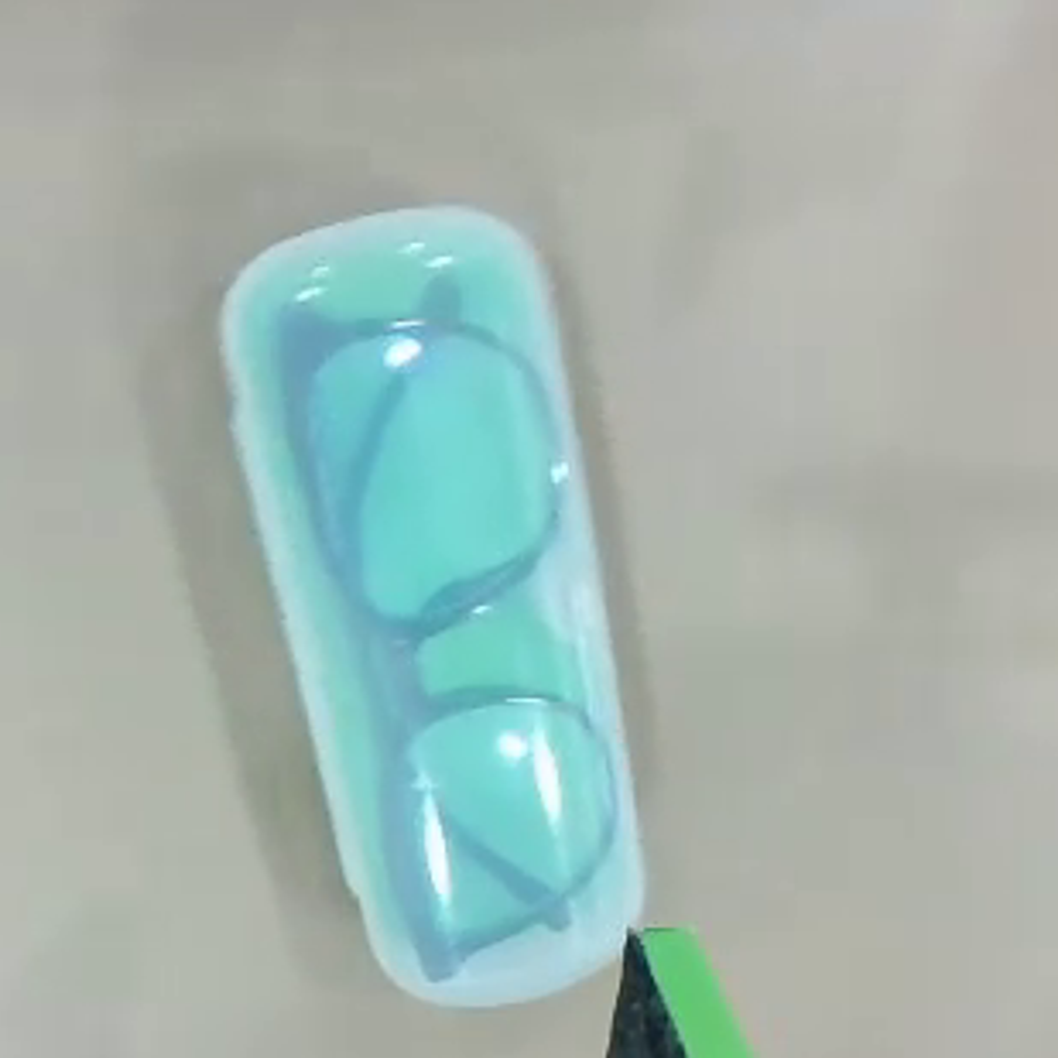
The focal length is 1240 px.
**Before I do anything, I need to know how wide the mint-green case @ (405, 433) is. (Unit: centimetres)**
6.2 cm, roughly.

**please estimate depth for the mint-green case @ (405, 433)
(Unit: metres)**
About 0.222 m from the camera.

